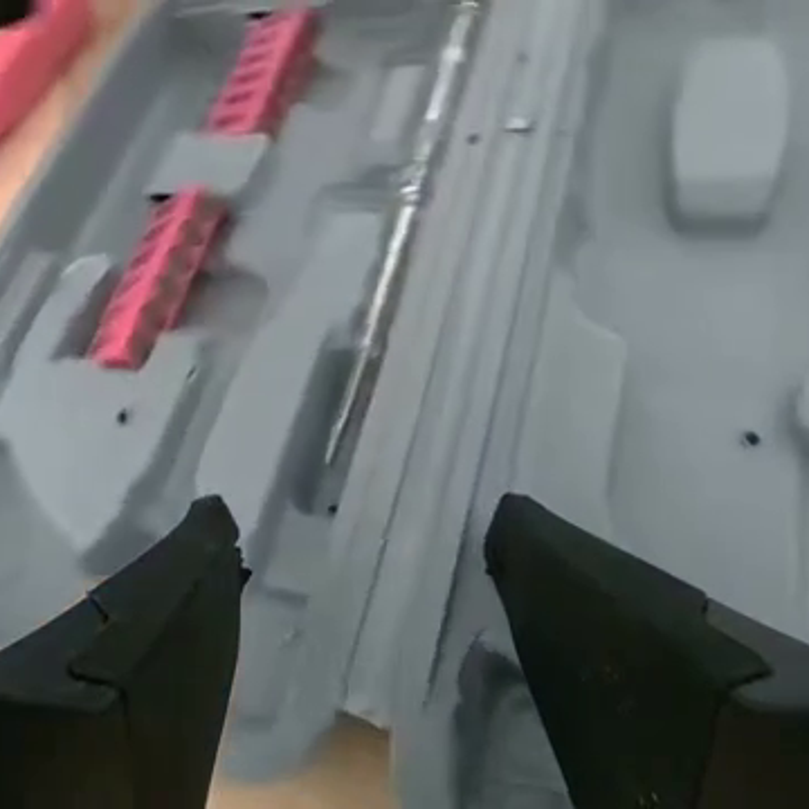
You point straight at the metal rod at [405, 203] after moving one centimetre right and four centimetres up.
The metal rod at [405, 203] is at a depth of seventeen centimetres.
